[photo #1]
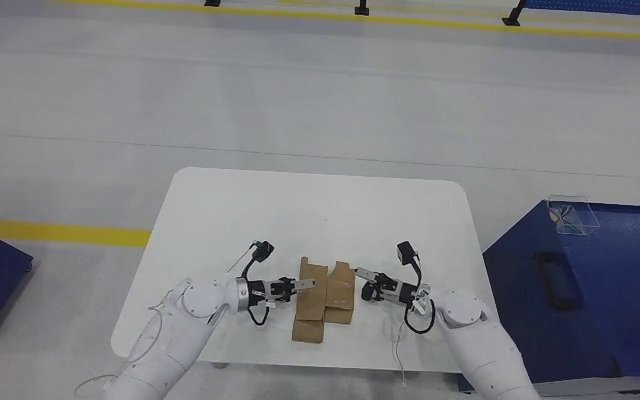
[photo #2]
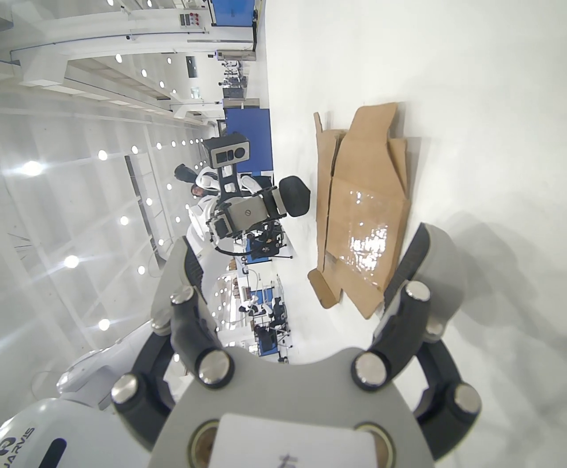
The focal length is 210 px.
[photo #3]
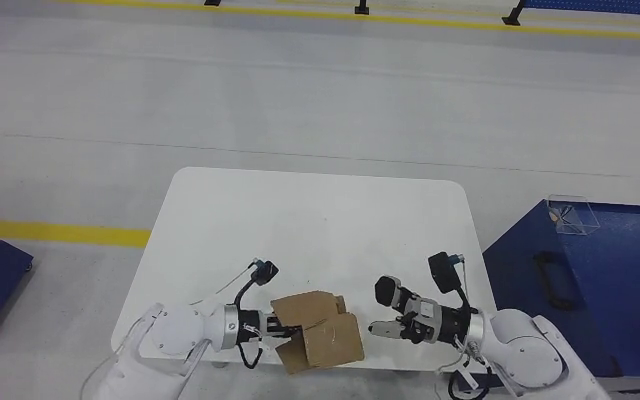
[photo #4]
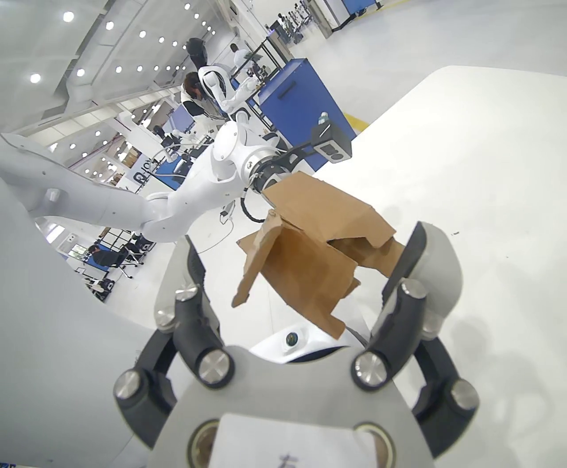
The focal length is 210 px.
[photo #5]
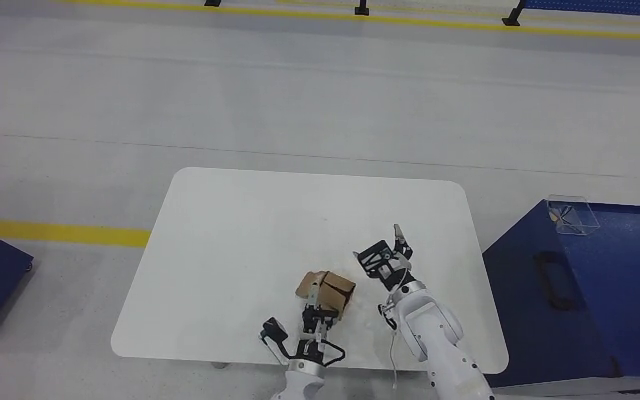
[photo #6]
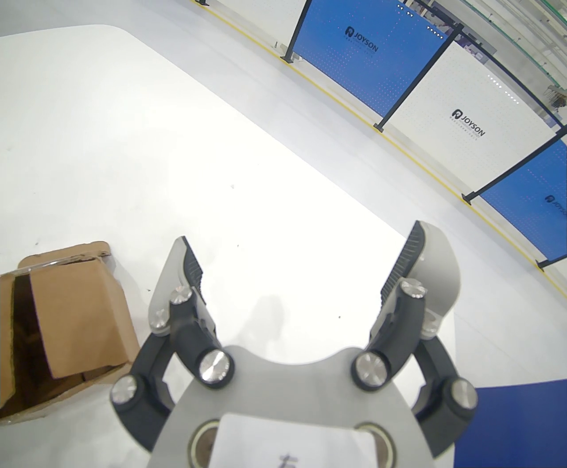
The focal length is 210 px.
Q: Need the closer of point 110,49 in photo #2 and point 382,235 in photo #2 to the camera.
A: point 382,235 in photo #2
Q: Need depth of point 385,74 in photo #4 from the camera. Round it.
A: roughly 232 cm
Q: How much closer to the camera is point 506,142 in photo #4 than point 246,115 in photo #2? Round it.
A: 99 cm
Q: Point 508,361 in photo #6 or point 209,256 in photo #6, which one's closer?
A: point 209,256 in photo #6
